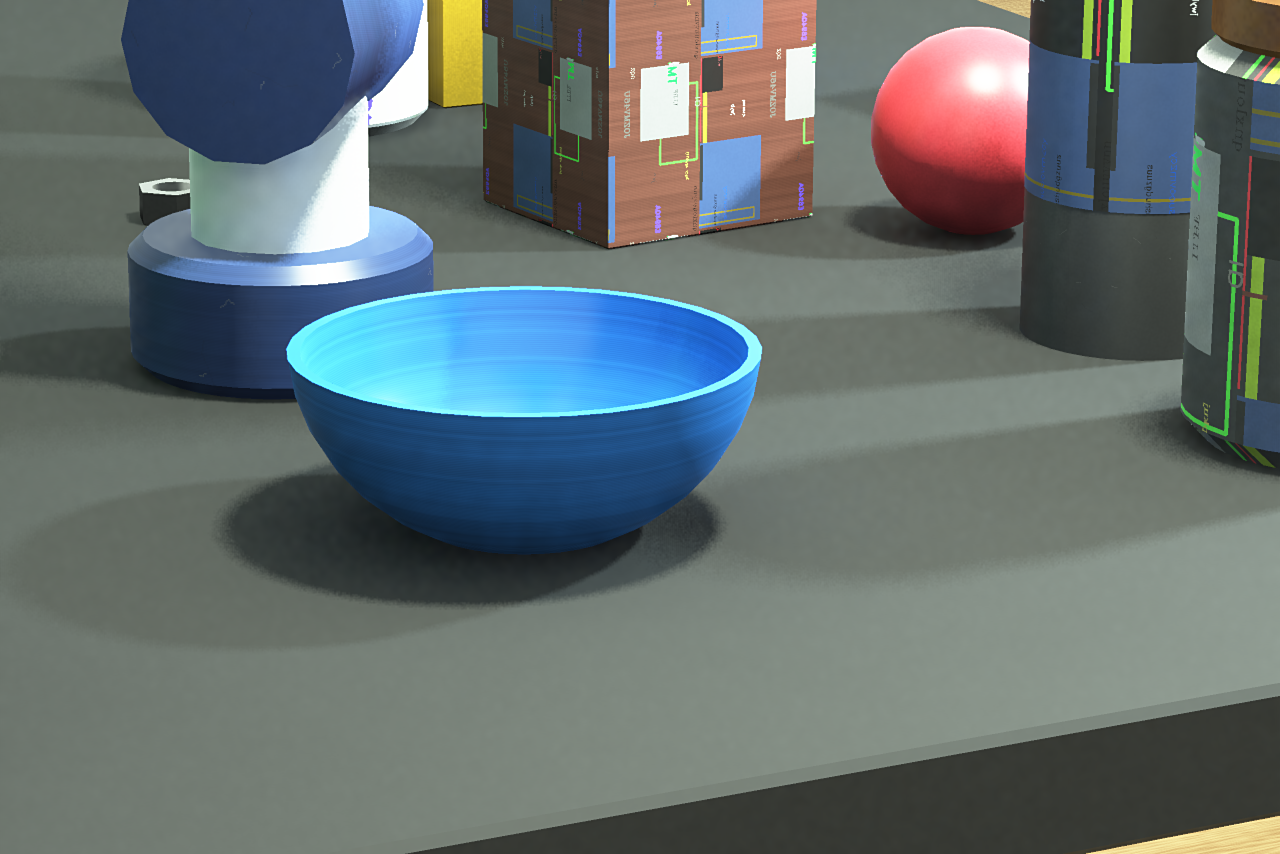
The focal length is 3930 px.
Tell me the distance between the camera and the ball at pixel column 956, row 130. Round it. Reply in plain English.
In camera coordinates, the ball at pixel column 956, row 130 has a depth of 114 centimetres.
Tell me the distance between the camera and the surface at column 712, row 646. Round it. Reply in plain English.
In camera coordinates, the surface at column 712, row 646 has a depth of 83 centimetres.
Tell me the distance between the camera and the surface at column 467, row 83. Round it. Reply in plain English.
In camera coordinates, the surface at column 467, row 83 has a depth of 133 centimetres.
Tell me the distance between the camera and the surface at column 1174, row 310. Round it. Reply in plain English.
In camera coordinates, the surface at column 1174, row 310 has a depth of 104 centimetres.
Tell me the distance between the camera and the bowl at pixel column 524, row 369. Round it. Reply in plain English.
In camera coordinates, the bowl at pixel column 524, row 369 has a depth of 95 centimetres.
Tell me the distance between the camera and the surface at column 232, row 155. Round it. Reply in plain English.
In camera coordinates, the surface at column 232, row 155 has a depth of 99 centimetres.
